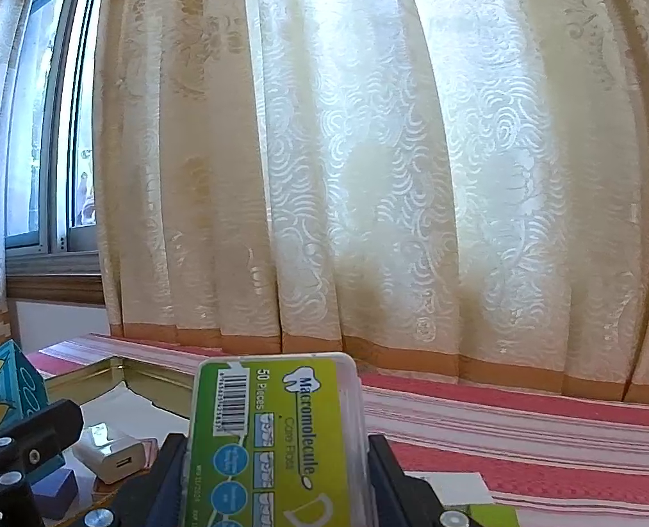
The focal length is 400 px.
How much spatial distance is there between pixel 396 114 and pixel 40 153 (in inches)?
34.60

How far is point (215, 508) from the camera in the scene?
0.268 feet

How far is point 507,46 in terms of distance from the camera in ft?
1.314

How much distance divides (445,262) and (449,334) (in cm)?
9.1

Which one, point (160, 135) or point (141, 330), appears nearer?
point (160, 135)

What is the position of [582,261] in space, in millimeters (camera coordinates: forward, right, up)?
(427, 330, 20)

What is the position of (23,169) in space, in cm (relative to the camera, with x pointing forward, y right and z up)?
(83.1, -80.0, 30.9)

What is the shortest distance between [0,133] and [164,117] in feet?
1.980

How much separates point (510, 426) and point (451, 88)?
408 millimetres

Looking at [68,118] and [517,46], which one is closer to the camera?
[517,46]

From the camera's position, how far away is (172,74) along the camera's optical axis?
0.528m

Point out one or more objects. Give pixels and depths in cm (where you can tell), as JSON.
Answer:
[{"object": "green card", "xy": [496, 520], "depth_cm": 18.0}, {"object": "red striped tablecloth", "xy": [590, 508], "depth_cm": 21.1}, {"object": "clear dental floss box", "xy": [278, 476]}, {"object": "white charger", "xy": [113, 456], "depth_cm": 20.1}]

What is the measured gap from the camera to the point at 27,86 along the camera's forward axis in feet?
2.547

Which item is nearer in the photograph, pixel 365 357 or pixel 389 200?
pixel 389 200

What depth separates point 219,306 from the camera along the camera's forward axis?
559 mm

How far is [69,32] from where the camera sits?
770mm

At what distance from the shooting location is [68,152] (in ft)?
2.717

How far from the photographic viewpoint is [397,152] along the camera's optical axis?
1.503ft
